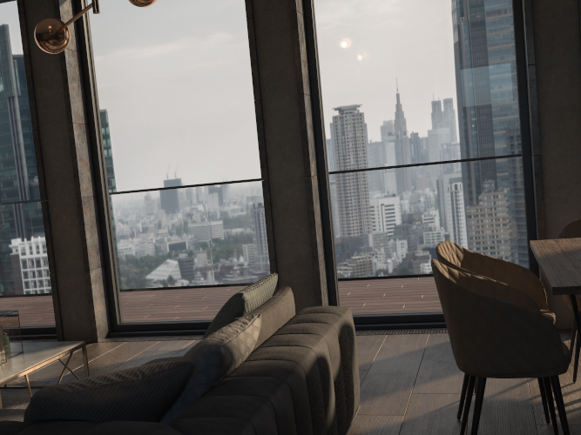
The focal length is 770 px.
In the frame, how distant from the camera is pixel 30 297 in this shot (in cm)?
669

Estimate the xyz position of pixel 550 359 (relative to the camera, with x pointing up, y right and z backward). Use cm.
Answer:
(-54, 98, -297)

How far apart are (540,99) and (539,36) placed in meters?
0.41

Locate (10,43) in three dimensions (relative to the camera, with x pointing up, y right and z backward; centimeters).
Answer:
(150, -241, -653)

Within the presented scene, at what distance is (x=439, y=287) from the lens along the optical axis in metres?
3.09

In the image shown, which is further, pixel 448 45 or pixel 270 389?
pixel 448 45

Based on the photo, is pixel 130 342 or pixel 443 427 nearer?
pixel 443 427

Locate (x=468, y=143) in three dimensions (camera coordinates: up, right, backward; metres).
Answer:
(0.53, 1.28, -5.70)

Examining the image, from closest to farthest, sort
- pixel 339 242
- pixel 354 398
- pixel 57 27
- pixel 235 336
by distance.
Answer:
pixel 235 336
pixel 354 398
pixel 57 27
pixel 339 242

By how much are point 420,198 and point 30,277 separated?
3.45 m

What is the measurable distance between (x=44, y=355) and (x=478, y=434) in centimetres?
247

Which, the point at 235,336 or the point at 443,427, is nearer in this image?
the point at 235,336

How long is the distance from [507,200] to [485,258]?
1764 millimetres

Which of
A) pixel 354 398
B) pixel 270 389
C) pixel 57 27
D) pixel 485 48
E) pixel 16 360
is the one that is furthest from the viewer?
pixel 485 48

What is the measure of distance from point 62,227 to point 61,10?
175cm

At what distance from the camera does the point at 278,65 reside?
571 cm

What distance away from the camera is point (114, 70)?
20.7 ft

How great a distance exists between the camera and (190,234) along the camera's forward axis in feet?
20.6

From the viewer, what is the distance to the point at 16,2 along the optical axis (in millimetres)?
6485

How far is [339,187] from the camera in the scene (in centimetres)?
595

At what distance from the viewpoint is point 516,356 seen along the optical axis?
117 inches

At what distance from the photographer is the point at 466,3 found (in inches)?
222

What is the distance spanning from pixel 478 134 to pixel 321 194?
4.01ft
